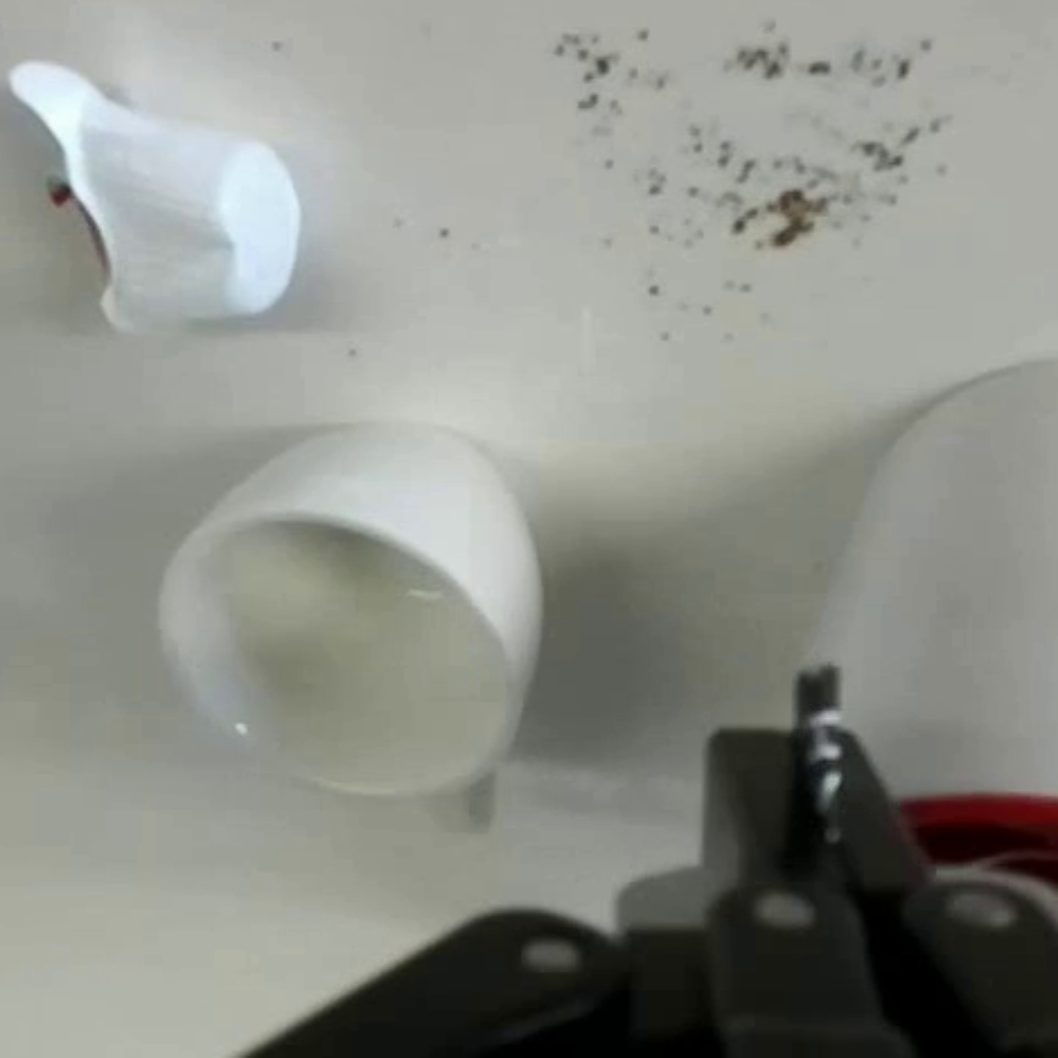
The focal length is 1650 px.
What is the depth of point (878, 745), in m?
0.187
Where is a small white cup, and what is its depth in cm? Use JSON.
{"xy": [468, 524], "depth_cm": 26.7}
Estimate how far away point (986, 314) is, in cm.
25.1
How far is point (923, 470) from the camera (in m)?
0.243
